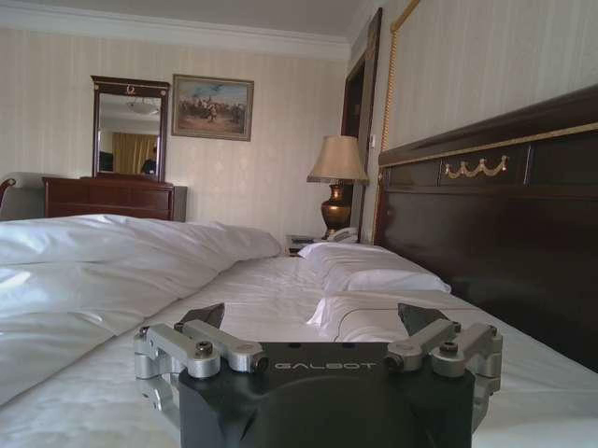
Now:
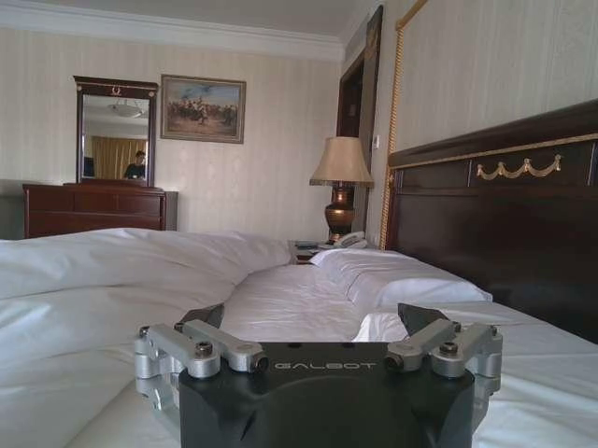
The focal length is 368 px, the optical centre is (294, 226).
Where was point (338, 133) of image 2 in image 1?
[343, 132]
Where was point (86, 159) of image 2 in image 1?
[104, 154]
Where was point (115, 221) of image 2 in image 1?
[123, 212]
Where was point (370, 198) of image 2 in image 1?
[366, 195]
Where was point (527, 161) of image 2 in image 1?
[482, 160]
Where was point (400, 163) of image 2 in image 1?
[387, 162]
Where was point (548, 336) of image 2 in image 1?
[472, 319]
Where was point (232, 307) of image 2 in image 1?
[211, 291]
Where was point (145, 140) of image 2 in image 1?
[157, 137]
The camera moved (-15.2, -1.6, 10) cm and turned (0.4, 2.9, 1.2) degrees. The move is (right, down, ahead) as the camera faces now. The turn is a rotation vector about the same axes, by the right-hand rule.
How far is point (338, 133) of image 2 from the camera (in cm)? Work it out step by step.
Same point in image 1: (343, 132)
Lens distortion: small
With the camera's turn undone = (343, 132) rotated by (-0.4, -2.9, -1.2) degrees = (322, 134)
Parallax in x = 322 − 338 = -16 px
Pixels from centre = 322 − 294 = 28 px
Depth = (focal length × move right − pixels from centre × move ahead) / parallax = (368 × (-15.2) − 28 × 10) / (-16) = (-5593.6 − 280) / (-16) = -5873.6 / (-16) = 367.1 cm
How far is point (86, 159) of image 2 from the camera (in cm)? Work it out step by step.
Same point in image 1: (104, 154)
Lens distortion: small
With the camera's turn undone = (104, 154) rotated by (-0.4, -2.9, -1.2) degrees = (79, 159)
Parallax in x = 79 − 86 = -7 px, too small to triangulate
Depth by eye ≈ 347.5 cm
